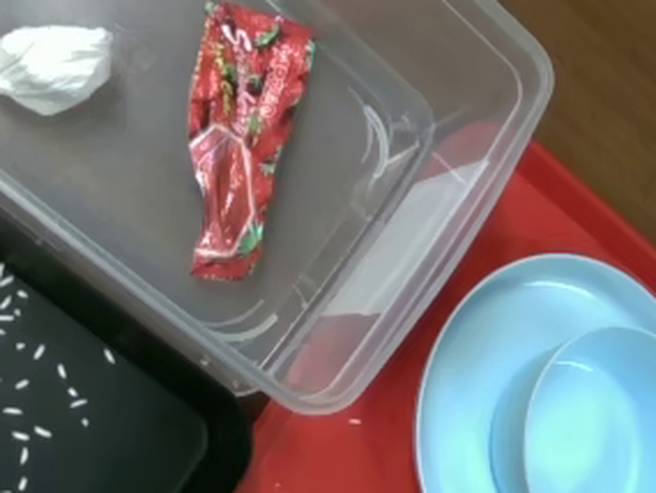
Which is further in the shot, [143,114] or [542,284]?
[542,284]

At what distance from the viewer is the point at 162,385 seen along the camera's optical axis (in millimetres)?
329

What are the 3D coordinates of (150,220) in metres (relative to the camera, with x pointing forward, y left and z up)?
(0.341, 0.080, 0.012)

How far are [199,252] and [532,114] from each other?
0.509 ft

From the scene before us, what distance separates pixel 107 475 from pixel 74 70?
168 millimetres

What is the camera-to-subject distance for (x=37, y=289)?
319mm

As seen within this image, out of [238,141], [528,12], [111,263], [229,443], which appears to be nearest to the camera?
[111,263]

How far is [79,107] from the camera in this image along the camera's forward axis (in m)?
0.339

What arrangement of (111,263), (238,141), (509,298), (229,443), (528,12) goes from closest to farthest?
1. (111,263)
2. (229,443)
3. (238,141)
4. (509,298)
5. (528,12)

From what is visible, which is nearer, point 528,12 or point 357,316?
point 357,316

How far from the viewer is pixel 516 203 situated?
414 mm

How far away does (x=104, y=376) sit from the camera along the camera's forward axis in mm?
322

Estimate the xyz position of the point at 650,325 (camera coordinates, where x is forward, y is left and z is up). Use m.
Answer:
(0.420, -0.183, -0.045)

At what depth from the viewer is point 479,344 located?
38.7 cm

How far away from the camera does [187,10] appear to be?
36.6 centimetres

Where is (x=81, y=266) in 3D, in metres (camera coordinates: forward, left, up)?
(0.308, 0.100, -0.008)

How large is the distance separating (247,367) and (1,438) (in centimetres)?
11.4

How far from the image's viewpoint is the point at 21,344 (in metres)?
0.313

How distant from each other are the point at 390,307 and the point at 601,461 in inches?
8.06

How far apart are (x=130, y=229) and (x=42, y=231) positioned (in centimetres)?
4.6

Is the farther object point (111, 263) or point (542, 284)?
point (542, 284)

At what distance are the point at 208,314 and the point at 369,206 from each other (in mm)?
99

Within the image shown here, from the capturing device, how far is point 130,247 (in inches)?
13.21
